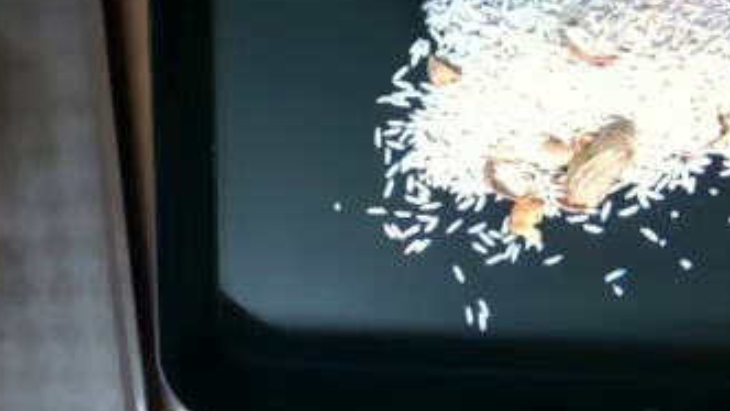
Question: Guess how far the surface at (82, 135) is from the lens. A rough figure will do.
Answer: About 26 cm from the camera.

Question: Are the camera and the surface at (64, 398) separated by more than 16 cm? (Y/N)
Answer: Y

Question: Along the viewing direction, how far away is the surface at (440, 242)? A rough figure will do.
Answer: It's 25 cm away.

